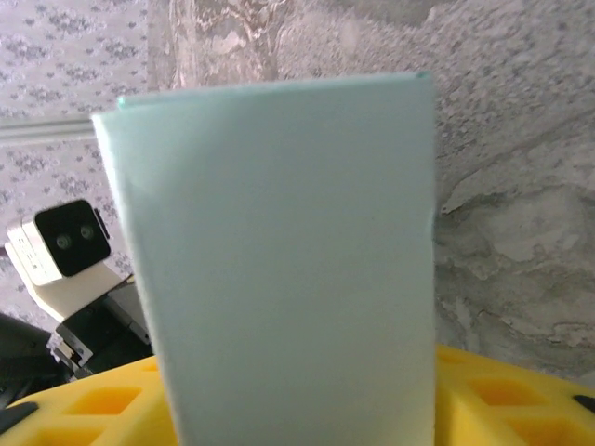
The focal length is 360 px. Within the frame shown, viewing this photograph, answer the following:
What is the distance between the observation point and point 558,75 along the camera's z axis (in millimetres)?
77

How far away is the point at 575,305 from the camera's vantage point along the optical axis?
0.275ft

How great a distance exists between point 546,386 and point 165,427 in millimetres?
70

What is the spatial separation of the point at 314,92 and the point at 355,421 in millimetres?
54

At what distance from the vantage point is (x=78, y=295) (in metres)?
0.222

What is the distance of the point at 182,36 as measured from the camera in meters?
0.351

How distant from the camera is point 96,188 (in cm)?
71.9

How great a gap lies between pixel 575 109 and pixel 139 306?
20.3cm

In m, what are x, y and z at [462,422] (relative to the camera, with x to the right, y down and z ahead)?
(0.029, 0.035, 0.064)

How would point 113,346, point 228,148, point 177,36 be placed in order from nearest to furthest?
1. point 228,148
2. point 113,346
3. point 177,36

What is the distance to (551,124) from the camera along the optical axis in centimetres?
8.1

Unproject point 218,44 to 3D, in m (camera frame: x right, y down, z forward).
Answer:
(-0.059, -0.132, 0.266)

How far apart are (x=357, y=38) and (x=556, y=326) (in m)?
0.111

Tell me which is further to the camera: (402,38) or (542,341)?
(402,38)

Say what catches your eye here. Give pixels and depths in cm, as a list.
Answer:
- paper box (279, 260): 5.4 cm

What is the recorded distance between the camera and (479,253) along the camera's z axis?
0.105 metres

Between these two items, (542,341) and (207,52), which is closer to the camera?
(542,341)

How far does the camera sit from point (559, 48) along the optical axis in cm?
7.6
